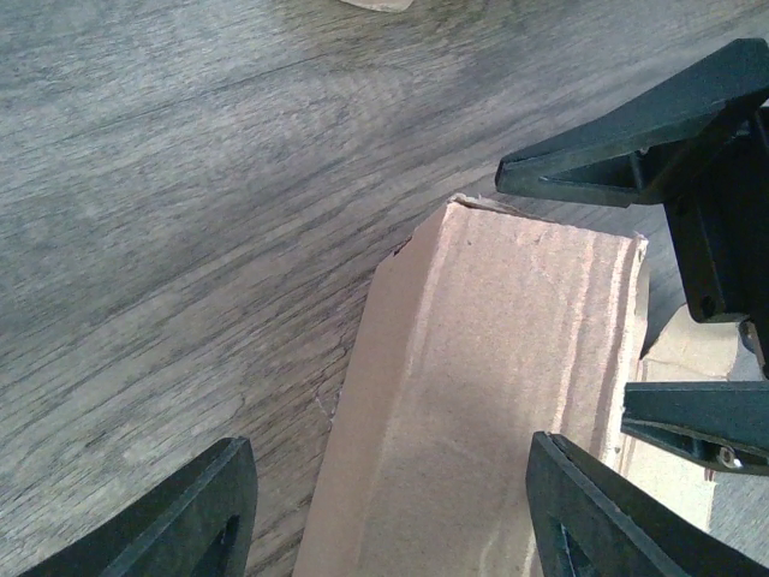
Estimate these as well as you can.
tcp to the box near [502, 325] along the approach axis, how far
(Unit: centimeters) 2.2 cm more.
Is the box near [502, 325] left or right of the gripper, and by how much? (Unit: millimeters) Around 25 mm right.
